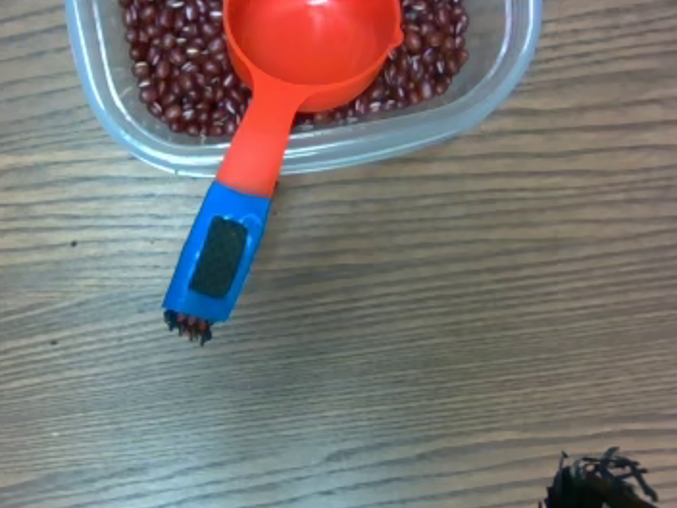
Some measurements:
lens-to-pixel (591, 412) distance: 32.6 centimetres.
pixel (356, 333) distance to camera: 30.8 centimetres.
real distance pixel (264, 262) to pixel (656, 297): 18.7 centimetres.
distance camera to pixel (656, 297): 32.0 centimetres.
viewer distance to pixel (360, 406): 31.4 centimetres.
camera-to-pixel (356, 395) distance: 31.2 centimetres.
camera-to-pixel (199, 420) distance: 30.6 centimetres.
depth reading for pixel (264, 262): 29.7 centimetres.
